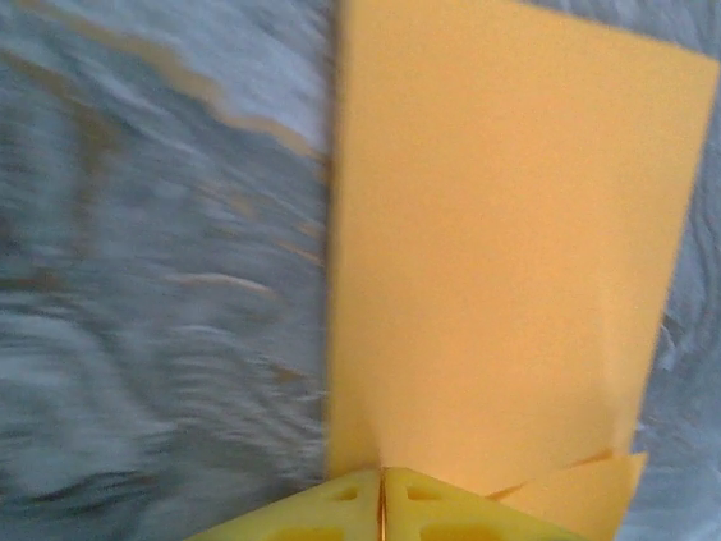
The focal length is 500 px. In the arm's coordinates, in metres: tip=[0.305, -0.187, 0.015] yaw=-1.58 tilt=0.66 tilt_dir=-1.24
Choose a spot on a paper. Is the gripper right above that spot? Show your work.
Paper: pixel (508, 229)
Where the gripper would land: (375, 492)
Gap right in the picture ≈ 0.031 m
Gap up in the picture ≈ 0.047 m
Picture right, in the arm's axes = (cos(yaw), sin(yaw)) = (cos(-1.58), sin(-1.58)) = (-0.009, -1.000)
Picture up, in the arm's axes = (-sin(yaw), cos(yaw)) = (1.000, -0.009)
Move = gap right × picture right + gap up × picture up = 0.031 × (-0.009, -1.000) + 0.047 × (1.000, -0.009) = (0.047, -0.031) m
New position = tip + move = (0.305, -0.187) + (0.047, -0.031) = (0.352, -0.218) m
Length of the move = √(0.047² + (-0.031)²) = 0.056 m
Lined up (within 0.02 m)? 0.056 ≥ 0.02, so no
